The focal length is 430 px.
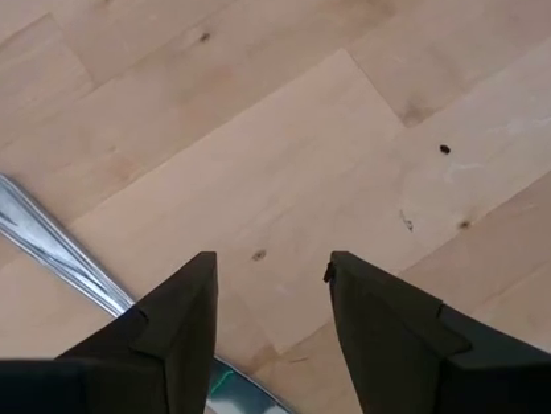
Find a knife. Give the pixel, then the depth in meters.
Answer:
(41, 242), 0.173 meters

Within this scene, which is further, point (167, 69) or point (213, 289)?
point (167, 69)

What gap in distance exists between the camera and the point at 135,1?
19.4cm

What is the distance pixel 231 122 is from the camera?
186mm

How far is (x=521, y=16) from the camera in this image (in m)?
0.198

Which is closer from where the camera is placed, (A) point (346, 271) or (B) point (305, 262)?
(A) point (346, 271)

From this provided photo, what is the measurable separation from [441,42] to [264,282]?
0.430 feet

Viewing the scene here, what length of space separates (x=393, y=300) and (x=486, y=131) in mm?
138

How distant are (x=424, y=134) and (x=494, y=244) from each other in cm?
5.3

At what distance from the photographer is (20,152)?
181mm

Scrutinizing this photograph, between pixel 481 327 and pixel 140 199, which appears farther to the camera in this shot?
pixel 140 199

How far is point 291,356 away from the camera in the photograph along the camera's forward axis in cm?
17.2

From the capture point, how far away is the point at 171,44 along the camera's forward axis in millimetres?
191

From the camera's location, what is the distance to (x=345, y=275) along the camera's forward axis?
10.0cm

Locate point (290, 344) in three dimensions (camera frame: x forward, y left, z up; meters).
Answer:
(0.173, -0.005, -0.055)

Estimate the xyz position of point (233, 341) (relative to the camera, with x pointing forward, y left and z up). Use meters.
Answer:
(0.172, 0.017, -0.054)

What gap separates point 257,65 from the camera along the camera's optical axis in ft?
0.626

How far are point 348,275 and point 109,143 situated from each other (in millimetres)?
131
